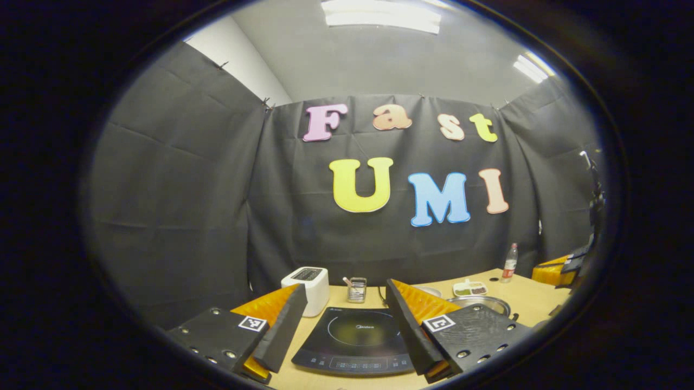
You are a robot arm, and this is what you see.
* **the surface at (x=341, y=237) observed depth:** 91 cm
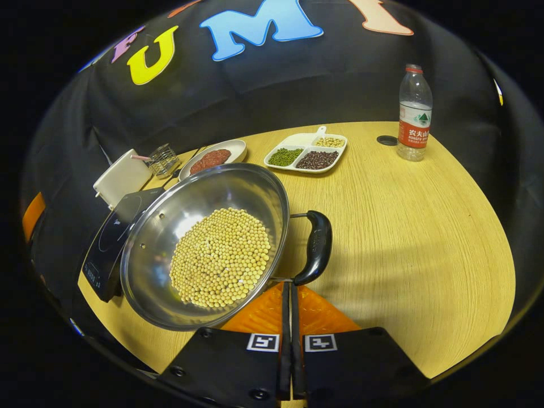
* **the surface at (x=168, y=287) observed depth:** 21 cm
